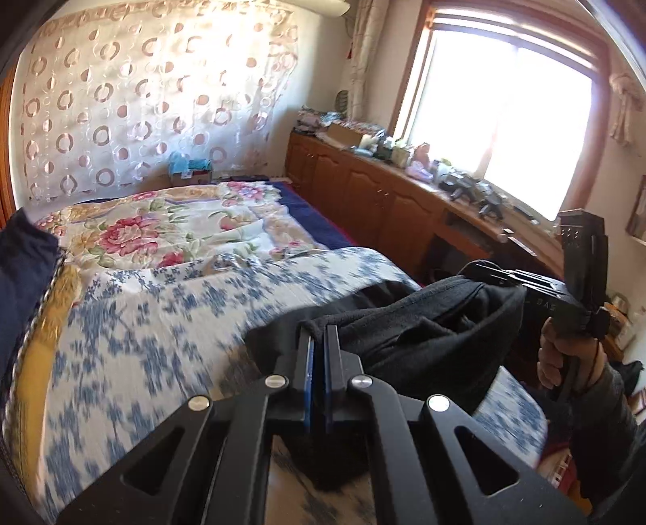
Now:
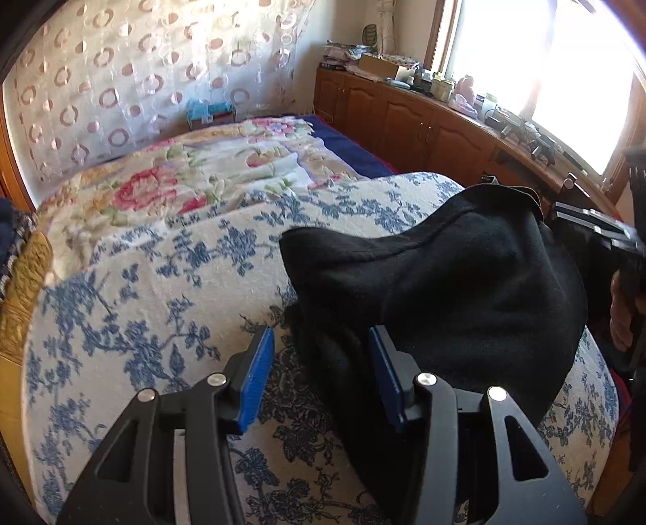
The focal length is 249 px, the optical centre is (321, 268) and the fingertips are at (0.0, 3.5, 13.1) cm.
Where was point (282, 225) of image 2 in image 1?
[242, 288]
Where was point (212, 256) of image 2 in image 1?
[199, 304]
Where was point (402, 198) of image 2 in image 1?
[328, 270]
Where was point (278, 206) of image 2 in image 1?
[241, 275]
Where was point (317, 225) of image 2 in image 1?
[264, 289]
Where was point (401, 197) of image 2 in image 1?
[327, 269]
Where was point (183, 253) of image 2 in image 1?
[180, 300]
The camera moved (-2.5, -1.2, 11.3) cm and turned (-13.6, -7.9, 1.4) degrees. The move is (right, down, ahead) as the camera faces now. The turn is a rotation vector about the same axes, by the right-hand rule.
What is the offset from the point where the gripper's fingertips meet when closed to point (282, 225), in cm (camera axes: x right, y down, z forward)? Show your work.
In image 1: (242, 288)
Lens distortion: small
Corrected for the turn = (242, 288) rotated by (13.6, 7.9, -1.4) degrees = (278, 230)
Parallax in y = 230 - 225 = 5 px, too small to triangulate
Depth ≈ 19.5 cm
Right of the camera = (x - centre x) * depth / focal length = (282 - 321) * 19.5 / 249 = -3.1 cm
Down from the camera = (y - centre y) * depth / focal length = (225 - 268) * 19.5 / 249 = -3.4 cm
Offset = (right, down, depth) - fingertips = (-3.1, -3.4, 19.5) - (0.0, 3.5, 13.1) = (-3.1, -6.9, 6.4) cm
Between the fingers? no
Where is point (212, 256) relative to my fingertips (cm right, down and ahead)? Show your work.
In image 1: (199, 304)
Lens distortion: too large to triangulate
Depth ≈ 16.8 cm
Right of the camera ≈ -7.8 cm
Down from the camera ≈ -0.9 cm
Offset = (right, down, depth) - fingertips = (-7.8, -0.9, 16.8) - (0.0, 3.5, 13.1) = (-7.8, -4.4, 3.7) cm
Between the fingers? no
